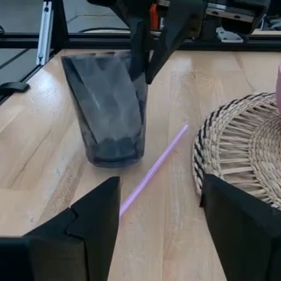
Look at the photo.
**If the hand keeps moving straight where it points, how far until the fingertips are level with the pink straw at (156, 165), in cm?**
I'd say 16.8 centimeters.

